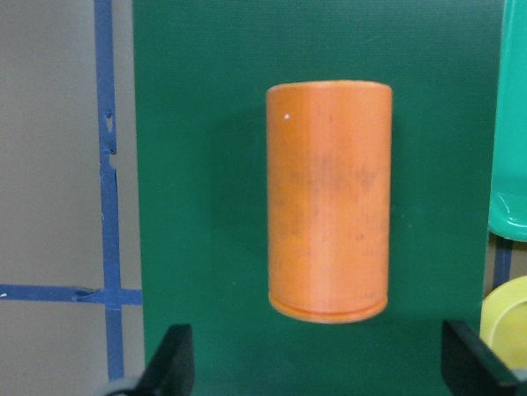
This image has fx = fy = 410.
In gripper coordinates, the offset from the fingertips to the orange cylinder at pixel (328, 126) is zero centimetres to the right, eight centimetres up and two centimetres back.
